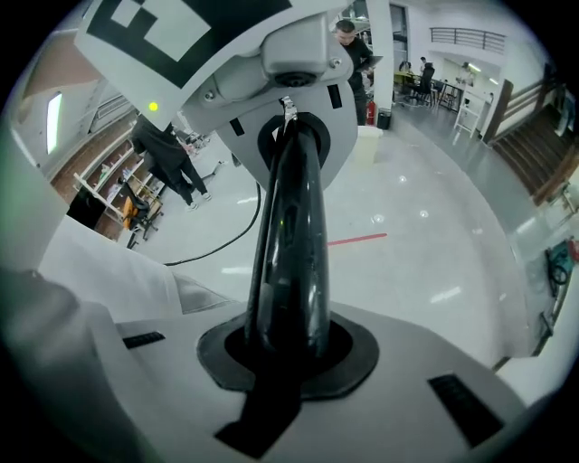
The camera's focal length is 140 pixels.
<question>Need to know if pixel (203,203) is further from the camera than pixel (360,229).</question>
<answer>yes</answer>
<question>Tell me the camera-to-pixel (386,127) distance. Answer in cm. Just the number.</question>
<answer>176</answer>
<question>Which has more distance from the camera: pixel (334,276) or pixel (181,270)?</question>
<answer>pixel (181,270)</answer>
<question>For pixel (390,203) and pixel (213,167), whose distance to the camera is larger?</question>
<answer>pixel (213,167)</answer>
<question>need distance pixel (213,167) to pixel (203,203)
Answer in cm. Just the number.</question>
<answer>82</answer>
